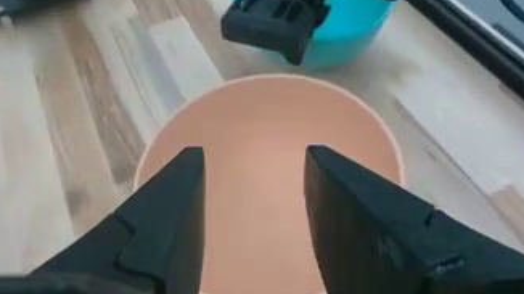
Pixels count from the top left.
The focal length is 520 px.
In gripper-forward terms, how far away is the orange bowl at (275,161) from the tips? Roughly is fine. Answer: 24cm
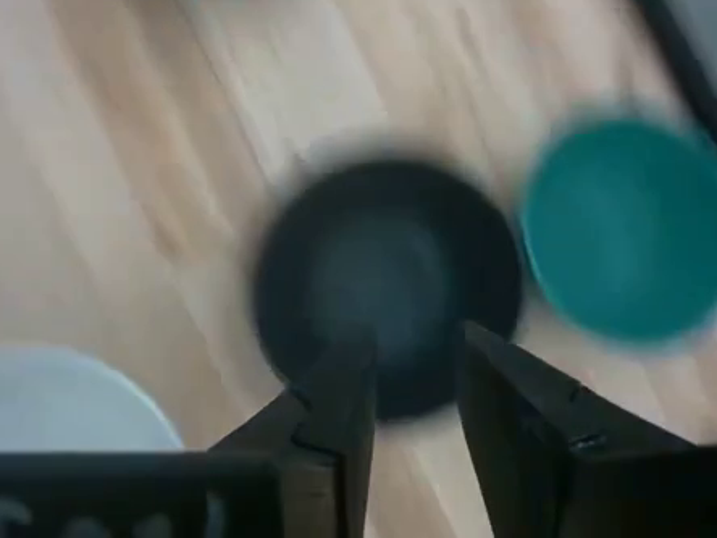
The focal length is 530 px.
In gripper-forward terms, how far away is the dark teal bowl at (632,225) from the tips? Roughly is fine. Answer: 24cm
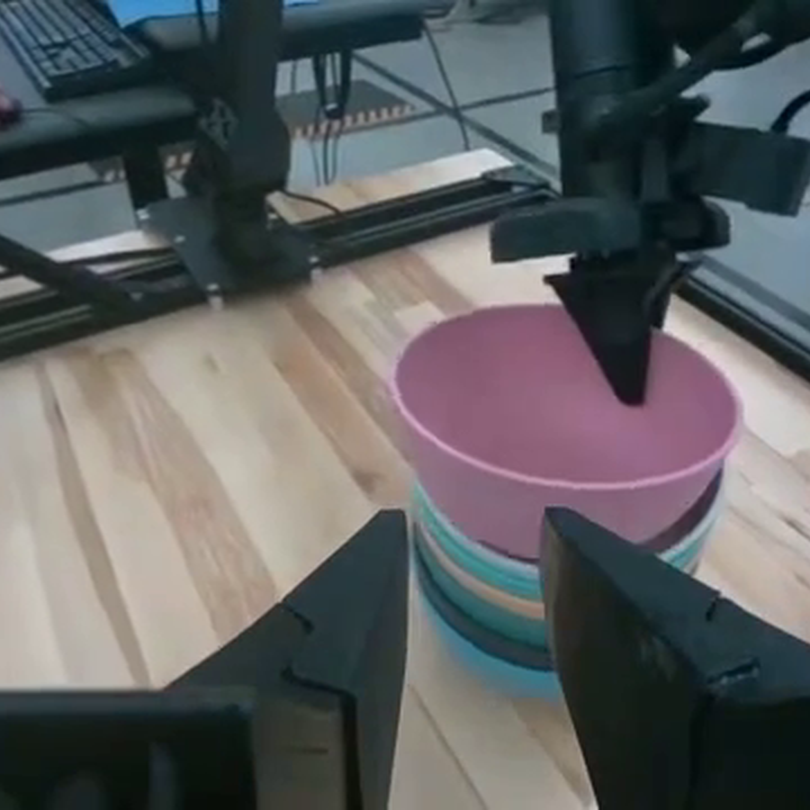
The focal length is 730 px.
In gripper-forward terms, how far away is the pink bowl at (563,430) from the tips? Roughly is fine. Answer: 25cm
